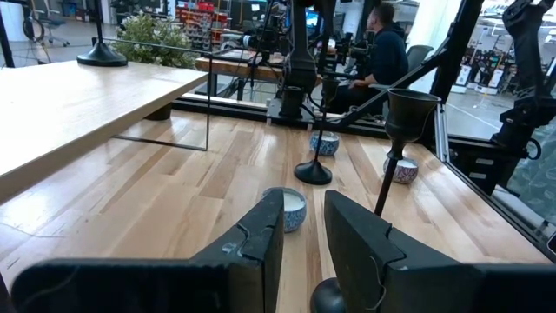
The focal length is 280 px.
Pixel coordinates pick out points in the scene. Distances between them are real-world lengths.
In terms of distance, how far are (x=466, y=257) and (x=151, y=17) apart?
0.72 metres

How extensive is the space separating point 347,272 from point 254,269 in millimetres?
41

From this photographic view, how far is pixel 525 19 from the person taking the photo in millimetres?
719

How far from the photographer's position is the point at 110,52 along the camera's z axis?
0.44 meters

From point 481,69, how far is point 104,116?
4.50 m

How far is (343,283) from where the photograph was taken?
0.08m

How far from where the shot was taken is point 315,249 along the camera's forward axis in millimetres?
345

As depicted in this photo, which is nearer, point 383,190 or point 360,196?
point 383,190

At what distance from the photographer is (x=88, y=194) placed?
0.38 m

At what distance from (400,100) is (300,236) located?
0.782ft

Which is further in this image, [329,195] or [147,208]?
[147,208]

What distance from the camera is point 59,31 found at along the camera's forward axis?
437.4cm

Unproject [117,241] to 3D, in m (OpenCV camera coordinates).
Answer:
(-0.180, 0.091, 0.311)

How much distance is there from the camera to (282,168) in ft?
1.74

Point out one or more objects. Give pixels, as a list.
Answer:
- person [382,52]

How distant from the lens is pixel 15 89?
265 millimetres

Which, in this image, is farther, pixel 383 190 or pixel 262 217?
pixel 383 190

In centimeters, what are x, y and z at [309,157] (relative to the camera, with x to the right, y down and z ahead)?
(6.2, -0.3, 58.9)
